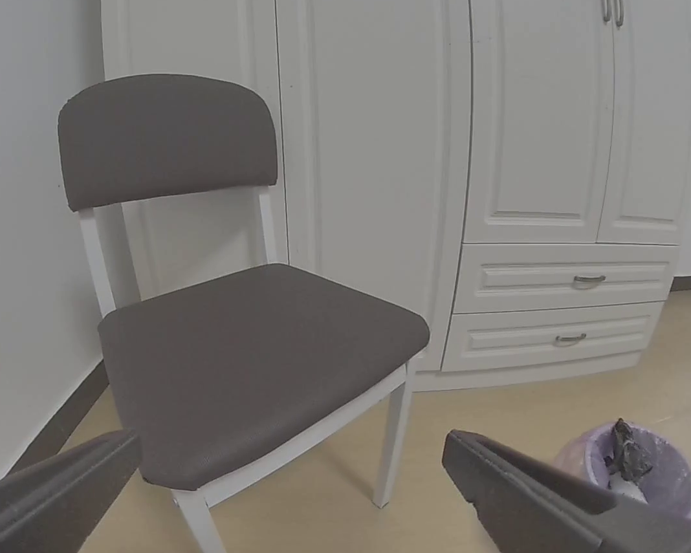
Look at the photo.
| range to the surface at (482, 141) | 68cm |
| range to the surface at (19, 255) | 54cm |
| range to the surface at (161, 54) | 55cm |
